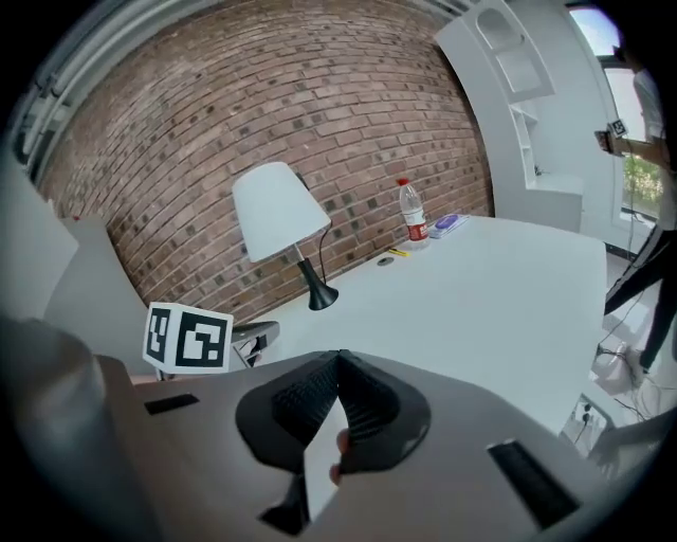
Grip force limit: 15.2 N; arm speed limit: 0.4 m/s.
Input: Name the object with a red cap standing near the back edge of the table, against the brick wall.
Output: It is a plastic bottle.
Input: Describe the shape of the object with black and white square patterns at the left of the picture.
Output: It is shaped like a cube.
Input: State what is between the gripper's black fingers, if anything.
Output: A thin, flat white object is between the fingers, with a person's fingertips beside it.
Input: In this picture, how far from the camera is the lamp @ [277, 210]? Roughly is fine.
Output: Around 274 mm
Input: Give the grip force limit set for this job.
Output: 15.2 N
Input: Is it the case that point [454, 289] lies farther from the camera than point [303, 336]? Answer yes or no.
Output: No
